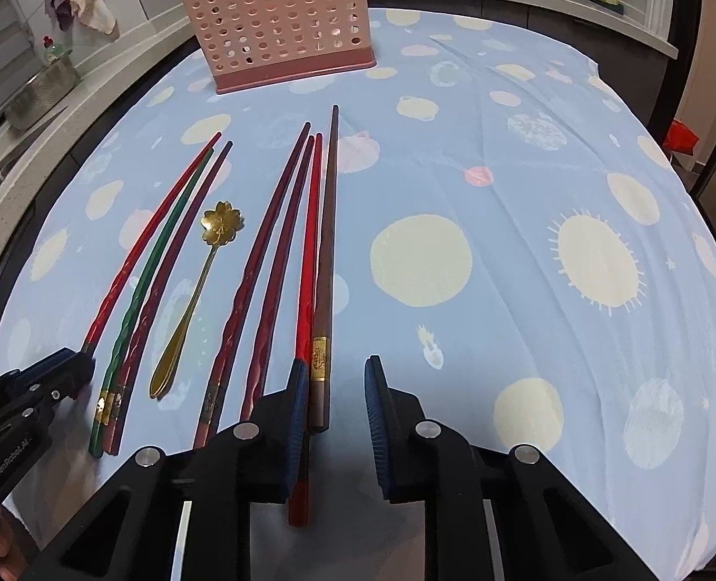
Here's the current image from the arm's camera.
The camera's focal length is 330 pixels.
**Question:** Which of these is closer to the viewer: pixel <205, 419> or pixel <537, 72>? Answer in JSON.
**Answer:** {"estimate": "pixel <205, 419>"}

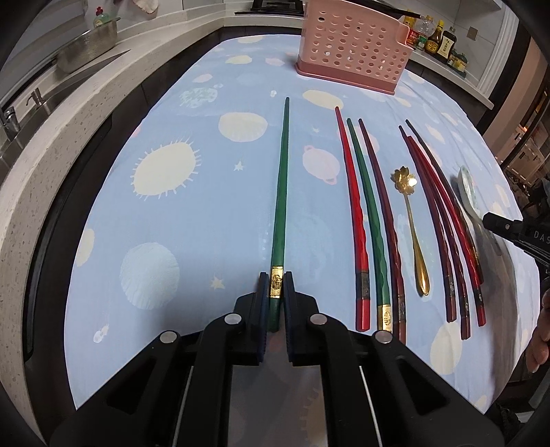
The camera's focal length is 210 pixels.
**Question:** Which of these is closer to the viewer: pixel <370, 382> or pixel <339, 239>? Answer in JSON.
**Answer:** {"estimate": "pixel <370, 382>"}

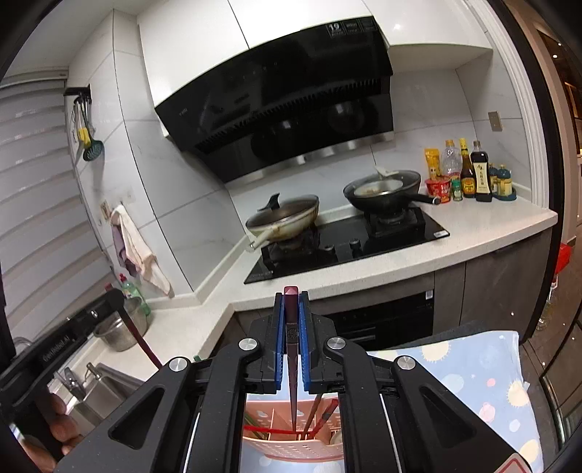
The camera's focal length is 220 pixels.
**Question:** Which of these is closer to the viewer: pixel <159, 151> or pixel <281, 123>? Answer in JSON.
**Answer:** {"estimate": "pixel <159, 151>"}

